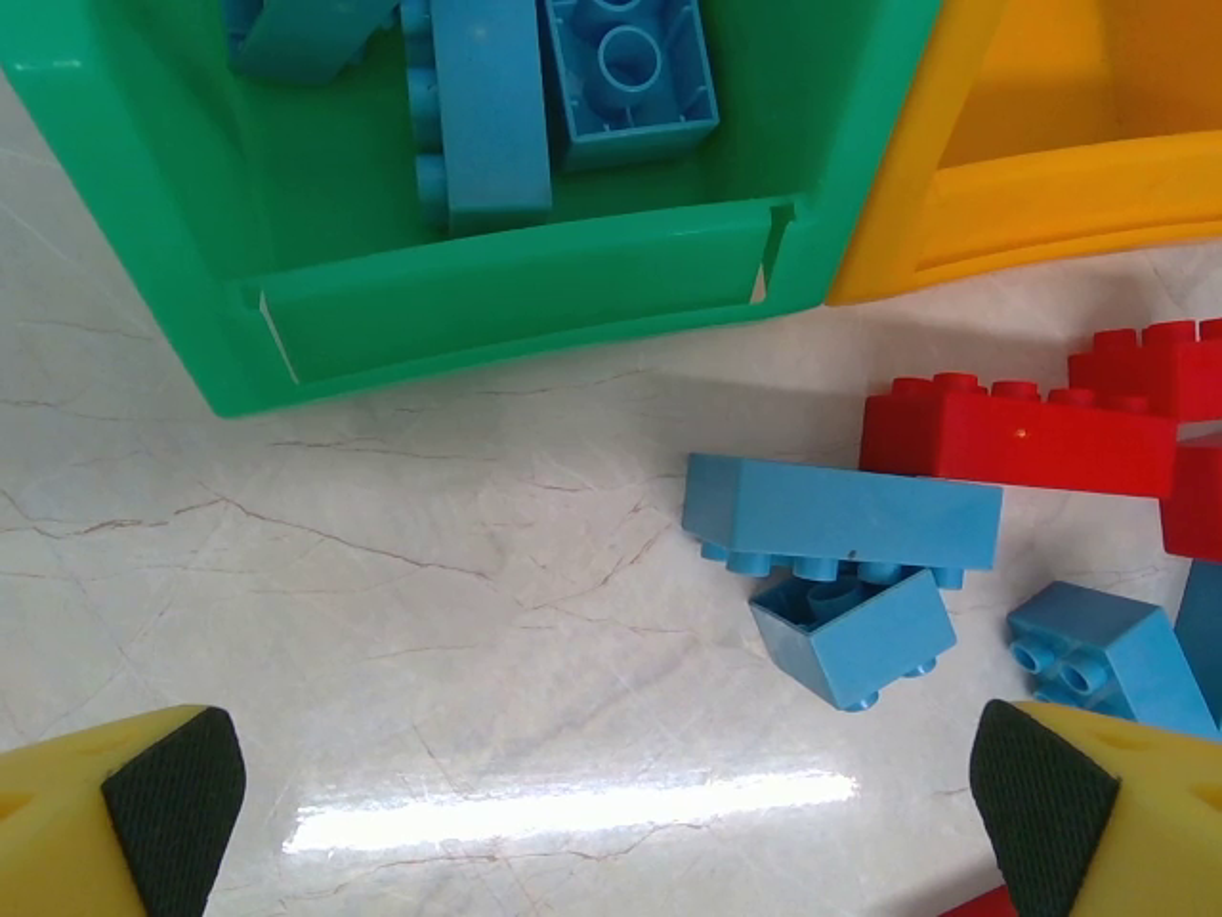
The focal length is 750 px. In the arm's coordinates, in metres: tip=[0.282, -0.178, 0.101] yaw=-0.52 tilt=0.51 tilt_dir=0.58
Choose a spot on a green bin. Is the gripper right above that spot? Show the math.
Green bin: at (497, 306)
Going straight down, the gripper lands at: (515, 611)
Error right in the image ~ -0.008 m
Error up in the image ~ 0.062 m
Image right, in the arm's axes = (cos(yaw), sin(yaw)) = (cos(-0.52), sin(-0.52)) = (0.868, -0.497)
Image up, in the arm's axes = (-sin(yaw), cos(yaw)) = (0.497, 0.868)
Move = error right * image right + error up * image up = -0.008 * (0.868, -0.497) + 0.062 * (0.497, 0.868) = (0.024, 0.058) m
Target = tip + move = (0.282, -0.178) + (0.024, 0.058) = (0.306, -0.120) m
Distance to move = sqrt(0.024**2 + 0.058**2) = 0.063 m
Lined up (within 0.02 m)? 0.063 >= 0.02, so no
